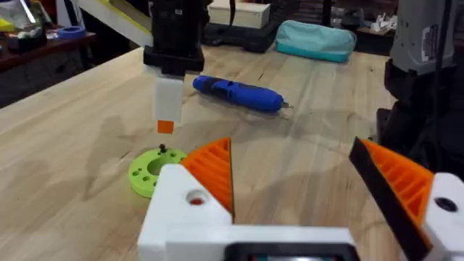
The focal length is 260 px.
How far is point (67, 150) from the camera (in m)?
0.430
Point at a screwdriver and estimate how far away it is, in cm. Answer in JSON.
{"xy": [239, 92], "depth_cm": 54.2}
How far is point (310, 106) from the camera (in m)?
0.573
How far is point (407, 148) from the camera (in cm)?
40.7
